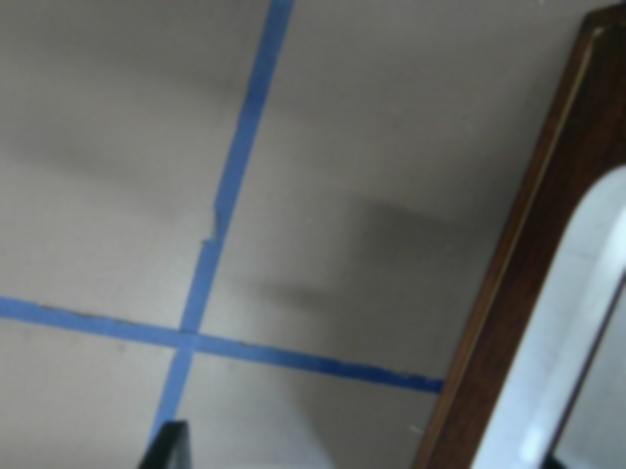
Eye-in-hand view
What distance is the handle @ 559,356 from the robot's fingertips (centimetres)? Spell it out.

Ten centimetres.

